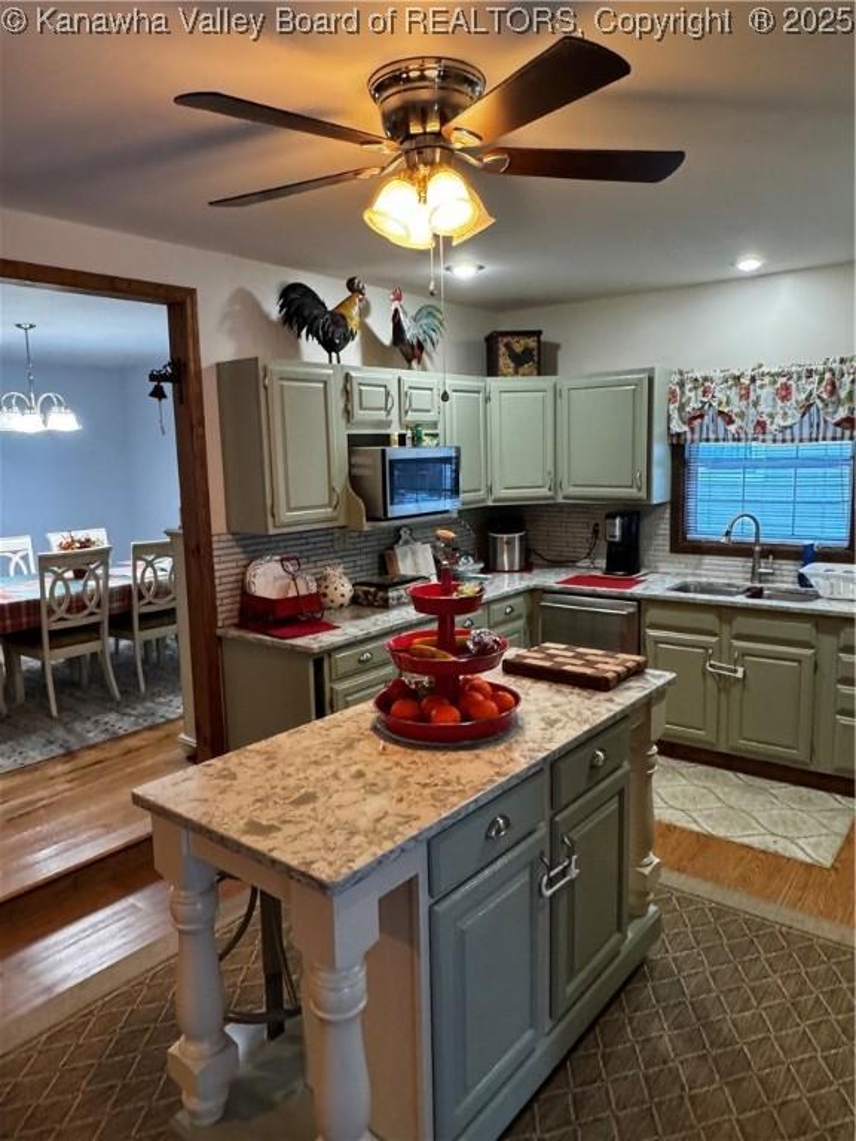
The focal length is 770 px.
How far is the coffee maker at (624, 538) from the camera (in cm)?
447.7
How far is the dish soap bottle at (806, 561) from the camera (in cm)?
396.1
